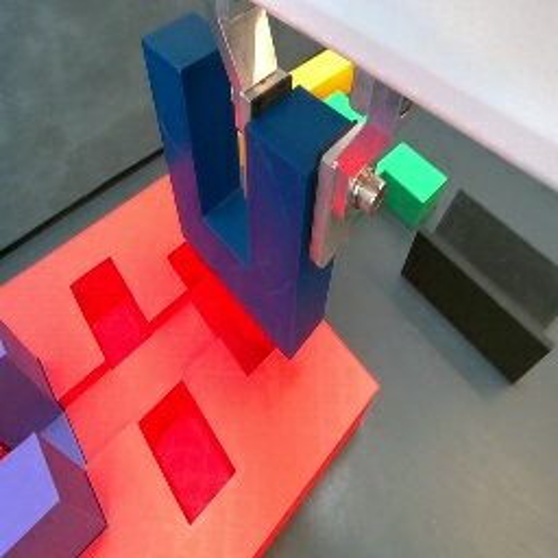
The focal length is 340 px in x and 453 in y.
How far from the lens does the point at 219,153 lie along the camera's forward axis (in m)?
0.180

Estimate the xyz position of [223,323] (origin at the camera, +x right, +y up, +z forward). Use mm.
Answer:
(-41, -27, 289)

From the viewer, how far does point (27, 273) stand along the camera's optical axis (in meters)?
0.264

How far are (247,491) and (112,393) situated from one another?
0.352 feet

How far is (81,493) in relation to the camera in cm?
17.6

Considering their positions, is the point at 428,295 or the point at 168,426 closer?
the point at 168,426

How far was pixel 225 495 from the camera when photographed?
0.198 m

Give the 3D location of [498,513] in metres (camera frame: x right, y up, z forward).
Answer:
(0.163, -0.126, 0.245)

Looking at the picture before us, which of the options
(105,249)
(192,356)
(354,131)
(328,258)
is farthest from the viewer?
(105,249)

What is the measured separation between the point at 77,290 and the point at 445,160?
1.373ft

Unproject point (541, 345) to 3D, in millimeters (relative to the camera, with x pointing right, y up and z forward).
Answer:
(203, -36, 254)

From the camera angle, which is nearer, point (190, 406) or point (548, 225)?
point (190, 406)

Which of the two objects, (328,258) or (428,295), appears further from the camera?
(428,295)

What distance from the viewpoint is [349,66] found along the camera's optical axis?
0.454 metres

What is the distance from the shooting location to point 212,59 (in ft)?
0.498

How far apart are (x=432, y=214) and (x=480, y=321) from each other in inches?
4.80

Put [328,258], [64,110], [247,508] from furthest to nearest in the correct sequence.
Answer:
[64,110], [247,508], [328,258]

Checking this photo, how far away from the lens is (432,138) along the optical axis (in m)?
0.441

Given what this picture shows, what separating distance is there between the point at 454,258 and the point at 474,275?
0.018 metres

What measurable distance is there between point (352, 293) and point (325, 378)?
113mm

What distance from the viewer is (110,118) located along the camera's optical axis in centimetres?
37.6

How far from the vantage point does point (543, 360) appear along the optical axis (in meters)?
0.301

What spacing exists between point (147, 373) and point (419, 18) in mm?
229
